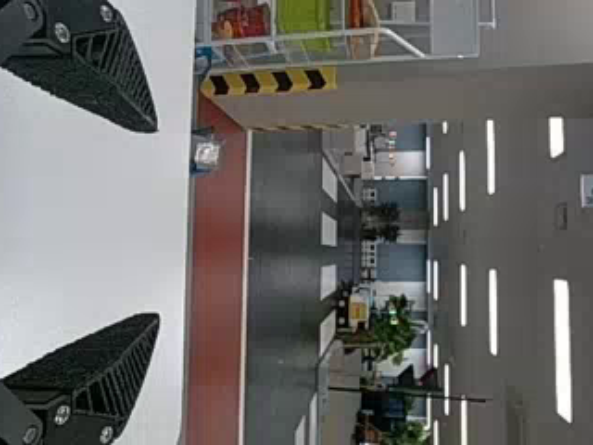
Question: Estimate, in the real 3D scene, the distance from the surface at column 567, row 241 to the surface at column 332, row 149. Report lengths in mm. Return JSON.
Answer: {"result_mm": 4545}

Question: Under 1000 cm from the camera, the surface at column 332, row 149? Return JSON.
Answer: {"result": true}

